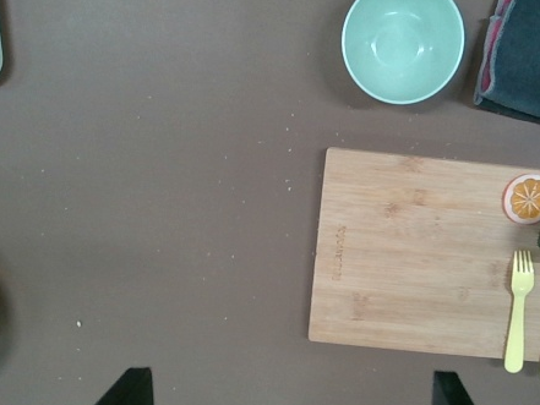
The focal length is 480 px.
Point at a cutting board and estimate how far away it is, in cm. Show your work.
Position in the image: (419, 239)
Edges: (451, 353), (470, 163)
Size in the image = sqrt((470 - 451)^2 + (353 - 163)^2) = 191 px
Real size: about 23.6 cm
Distance = focal length * real size / size in the image = 480 * 23.6 / 191 = 59.3 cm
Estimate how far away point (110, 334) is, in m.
0.602
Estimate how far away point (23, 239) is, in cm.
57.3
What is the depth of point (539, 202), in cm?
53.4
